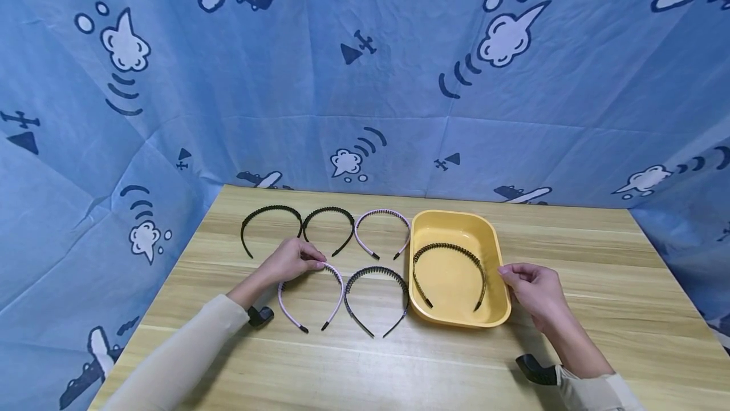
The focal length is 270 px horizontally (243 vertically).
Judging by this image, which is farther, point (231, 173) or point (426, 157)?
point (231, 173)

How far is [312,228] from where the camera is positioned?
25.06 inches

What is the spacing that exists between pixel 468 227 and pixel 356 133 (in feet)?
1.037

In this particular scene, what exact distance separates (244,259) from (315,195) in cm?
23.9

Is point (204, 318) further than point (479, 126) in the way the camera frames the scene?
No

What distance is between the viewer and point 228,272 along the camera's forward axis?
57.5 centimetres

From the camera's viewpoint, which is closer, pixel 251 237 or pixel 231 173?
pixel 251 237

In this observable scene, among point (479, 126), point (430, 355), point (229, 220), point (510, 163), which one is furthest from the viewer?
point (229, 220)

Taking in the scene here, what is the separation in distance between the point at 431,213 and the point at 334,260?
23.2 centimetres

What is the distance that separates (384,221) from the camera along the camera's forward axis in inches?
25.04

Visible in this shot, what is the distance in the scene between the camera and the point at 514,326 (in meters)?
0.479

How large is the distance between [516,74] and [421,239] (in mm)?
366

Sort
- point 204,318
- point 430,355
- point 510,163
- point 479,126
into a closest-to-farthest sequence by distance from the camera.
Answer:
point 204,318
point 430,355
point 479,126
point 510,163

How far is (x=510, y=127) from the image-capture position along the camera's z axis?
20.15 inches

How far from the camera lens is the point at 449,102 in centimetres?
49.2

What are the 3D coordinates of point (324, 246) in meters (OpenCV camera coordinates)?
(-0.064, 0.101, 0.595)

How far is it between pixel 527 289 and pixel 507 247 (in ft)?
0.623

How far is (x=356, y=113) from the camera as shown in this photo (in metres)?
0.528

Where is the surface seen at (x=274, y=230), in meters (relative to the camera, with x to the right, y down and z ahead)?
(-0.184, 0.066, 0.631)

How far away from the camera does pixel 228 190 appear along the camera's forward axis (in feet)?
2.401

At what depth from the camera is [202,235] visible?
622 millimetres

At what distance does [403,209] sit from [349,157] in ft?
0.620

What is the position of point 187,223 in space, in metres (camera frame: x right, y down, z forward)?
(-0.392, 0.048, 0.642)
